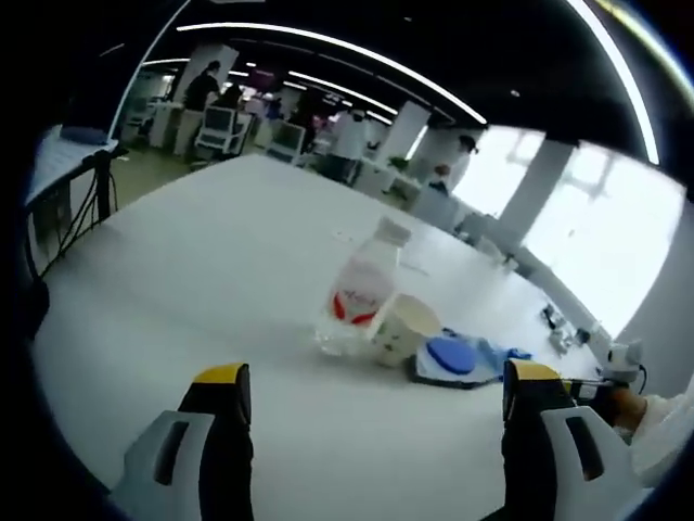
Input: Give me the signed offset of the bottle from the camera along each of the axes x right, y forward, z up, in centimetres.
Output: (-0.5, 21.6, -1.6)
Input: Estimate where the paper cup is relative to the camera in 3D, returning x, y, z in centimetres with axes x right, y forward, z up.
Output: (4.7, 26.1, -6.4)
